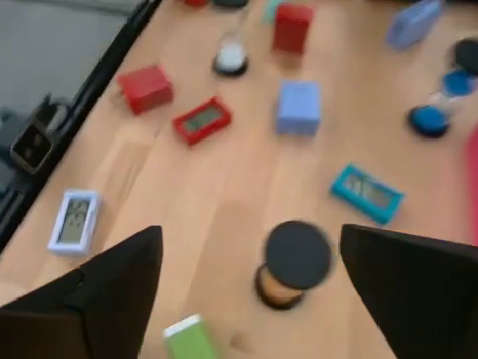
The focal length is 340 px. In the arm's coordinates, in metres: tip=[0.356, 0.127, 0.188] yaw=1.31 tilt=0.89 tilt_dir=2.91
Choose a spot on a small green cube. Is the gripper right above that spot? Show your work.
Small green cube: pixel (190, 338)
Going straight down, the gripper lands at: (245, 327)
Error right in the picture: about -0.043 m
Error up in the picture: about -0.013 m
Picture right, in the arm's axes = (cos(yaw), sin(yaw)) = (cos(1.31), sin(1.31)) = (0.258, 0.966)
Picture up, in the arm's axes = (-sin(yaw), cos(yaw)) = (-0.966, 0.258)
Move = error right * picture right + error up * picture up = -0.043 * (0.258, 0.966) + (-0.013) * (-0.966, 0.258) = (0.001, -0.045) m
Goal = tip + move = (0.356, 0.127) + (0.001, -0.045) = (0.357, 0.082) m
Length of the move = sqrt(0.001^2 + (-0.045)^2) = 0.045 m
Lined up (within 0.02 m)? 0.045 >= 0.02, so no
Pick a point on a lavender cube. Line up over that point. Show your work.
Lavender cube: pixel (297, 106)
Going straight down, the gripper lands at: (245, 327)
Error right in the picture: about 0.064 m
Error up in the picture: about 0.222 m
Picture right, in the arm's axes = (cos(yaw), sin(yaw)) = (cos(1.31), sin(1.31)) = (0.258, 0.966)
Picture up, in the arm's axes = (-sin(yaw), cos(yaw)) = (-0.966, 0.258)
Move = error right * picture right + error up * picture up = 0.064 * (0.258, 0.966) + 0.222 * (-0.966, 0.258) = (-0.198, 0.119) m
Goal = tip + move = (0.356, 0.127) + (-0.198, 0.119) = (0.158, 0.246) m
Length of the move = sqrt((-0.198)^2 + 0.119^2) = 0.231 m
Lined up already (within 0.02 m)? 0.231 >= 0.02, so no
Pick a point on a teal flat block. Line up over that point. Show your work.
Teal flat block: pixel (366, 192)
Going straight down, the gripper lands at: (245, 327)
Error right in the picture: about 0.126 m
Error up in the picture: about 0.125 m
Picture right, in the arm's axes = (cos(yaw), sin(yaw)) = (cos(1.31), sin(1.31)) = (0.258, 0.966)
Picture up, in the arm's axes = (-sin(yaw), cos(yaw)) = (-0.966, 0.258)
Move = error right * picture right + error up * picture up = 0.126 * (0.258, 0.966) + 0.125 * (-0.966, 0.258) = (-0.088, 0.154) m
Goal = tip + move = (0.356, 0.127) + (-0.088, 0.154) = (0.268, 0.281) m
Length of the move = sqrt((-0.088)^2 + 0.154^2) = 0.177 m
Lined up already (within 0.02 m)? 0.177 >= 0.02, so no
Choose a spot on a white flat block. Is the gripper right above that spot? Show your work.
White flat block: pixel (74, 220)
Going straight down, the gripper lands at: (245, 327)
Error right in the picture: about -0.164 m
Error up in the picture: about 0.095 m
Picture right, in the arm's axes = (cos(yaw), sin(yaw)) = (cos(1.31), sin(1.31)) = (0.258, 0.966)
Picture up, in the arm's axes = (-sin(yaw), cos(yaw)) = (-0.966, 0.258)
Move = error right * picture right + error up * picture up = -0.164 * (0.258, 0.966) + 0.095 * (-0.966, 0.258) = (-0.134, -0.134) m
Goal = tip + move = (0.356, 0.127) + (-0.134, -0.134) = (0.222, -0.007) m
Length of the move = sqrt((-0.134)^2 + (-0.134)^2) = 0.190 m
Lined up (within 0.02 m)? 0.190 >= 0.02, so no
